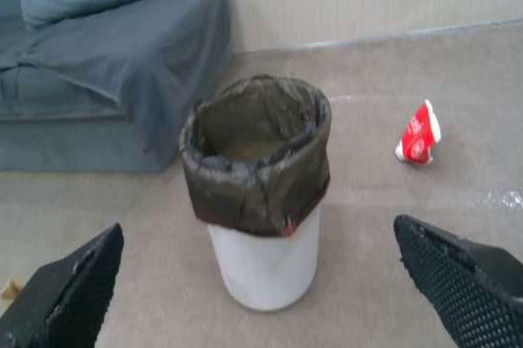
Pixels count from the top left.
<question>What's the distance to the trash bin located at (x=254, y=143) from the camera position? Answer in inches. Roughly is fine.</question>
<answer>26</answer>
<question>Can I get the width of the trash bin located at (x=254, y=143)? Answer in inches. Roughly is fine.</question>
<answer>8</answer>
